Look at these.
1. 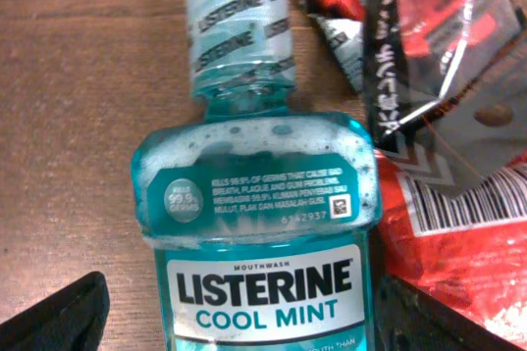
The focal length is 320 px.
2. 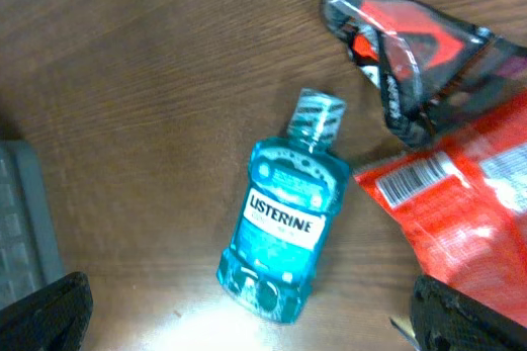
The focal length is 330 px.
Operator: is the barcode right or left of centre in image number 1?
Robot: right
